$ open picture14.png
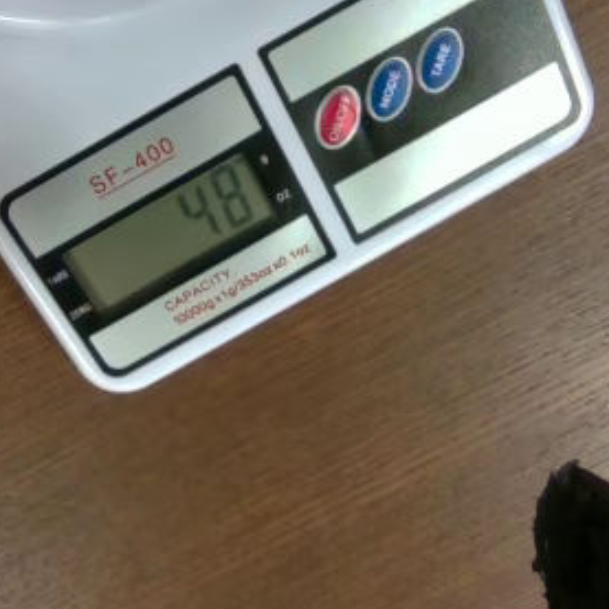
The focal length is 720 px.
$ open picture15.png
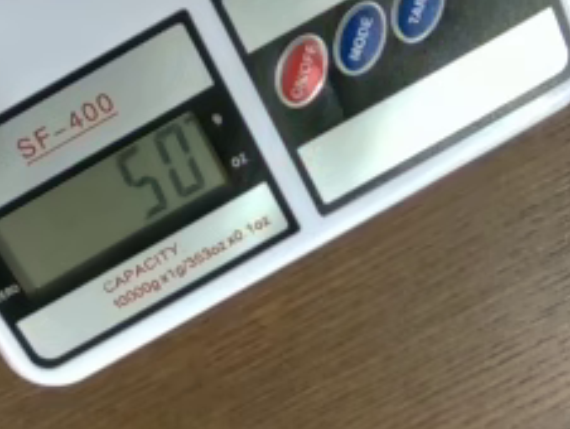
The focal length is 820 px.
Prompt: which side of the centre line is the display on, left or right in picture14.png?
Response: left

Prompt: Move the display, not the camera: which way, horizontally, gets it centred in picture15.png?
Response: right

